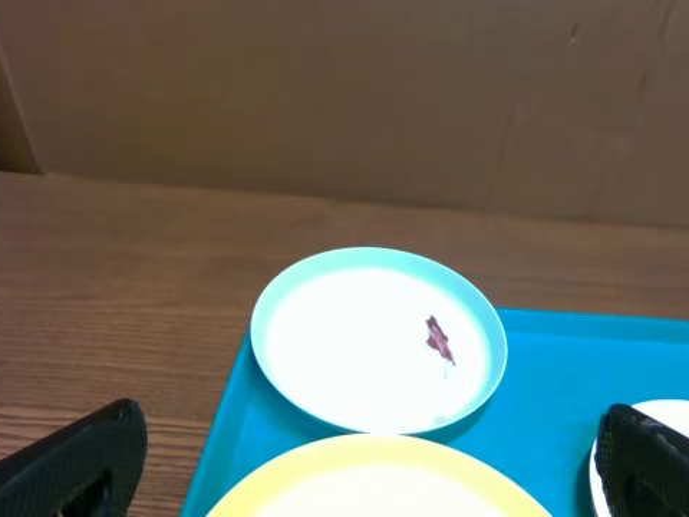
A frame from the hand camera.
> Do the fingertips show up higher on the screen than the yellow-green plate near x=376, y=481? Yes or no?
Yes
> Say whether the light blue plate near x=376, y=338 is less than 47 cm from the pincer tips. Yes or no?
Yes
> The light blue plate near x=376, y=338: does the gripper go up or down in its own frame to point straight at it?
Down
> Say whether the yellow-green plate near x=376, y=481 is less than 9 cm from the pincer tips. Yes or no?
No
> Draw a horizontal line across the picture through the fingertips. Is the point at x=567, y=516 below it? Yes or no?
Yes
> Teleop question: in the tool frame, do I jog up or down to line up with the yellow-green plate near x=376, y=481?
Down
